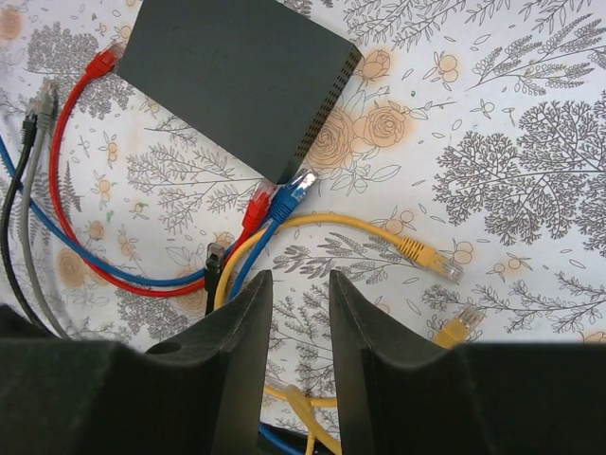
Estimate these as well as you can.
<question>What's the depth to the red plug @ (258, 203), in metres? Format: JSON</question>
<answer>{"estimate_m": 0.260}</answer>
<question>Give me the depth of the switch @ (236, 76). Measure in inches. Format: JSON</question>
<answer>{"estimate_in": 9.8}</answer>
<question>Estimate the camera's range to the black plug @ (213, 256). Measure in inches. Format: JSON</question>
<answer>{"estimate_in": 11.1}</answer>
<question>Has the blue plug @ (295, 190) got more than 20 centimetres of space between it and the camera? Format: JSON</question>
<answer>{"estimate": true}</answer>
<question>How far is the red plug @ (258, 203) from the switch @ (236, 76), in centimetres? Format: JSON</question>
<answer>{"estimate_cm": 8.6}</answer>
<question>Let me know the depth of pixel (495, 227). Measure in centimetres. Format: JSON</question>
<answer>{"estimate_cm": 23.0}</answer>
